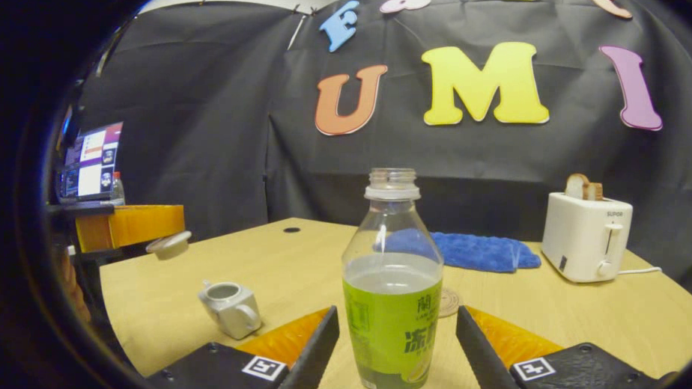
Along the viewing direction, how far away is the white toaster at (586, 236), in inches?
about 9.2 in
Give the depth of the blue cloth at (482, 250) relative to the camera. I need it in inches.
about 17.5 in
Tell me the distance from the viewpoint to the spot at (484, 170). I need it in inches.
about 21.6 in
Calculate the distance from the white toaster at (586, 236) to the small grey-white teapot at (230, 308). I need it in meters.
about 0.523 m
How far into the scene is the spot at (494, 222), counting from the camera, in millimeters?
about 552 mm
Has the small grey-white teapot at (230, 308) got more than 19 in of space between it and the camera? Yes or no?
no
